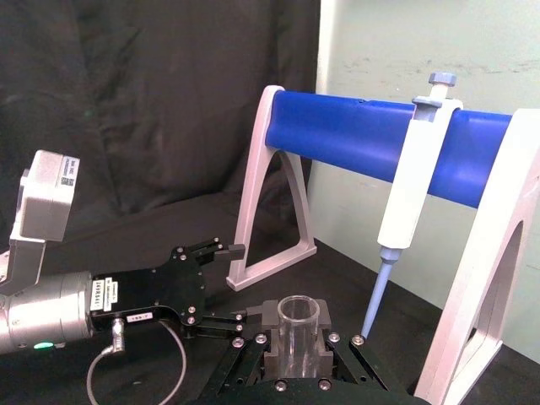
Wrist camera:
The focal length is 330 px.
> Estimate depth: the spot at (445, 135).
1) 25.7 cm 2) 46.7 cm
1
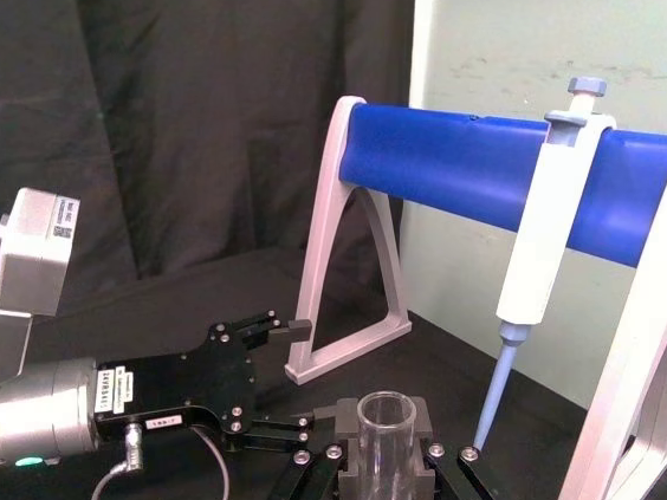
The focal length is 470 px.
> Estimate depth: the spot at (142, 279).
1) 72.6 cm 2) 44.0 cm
1
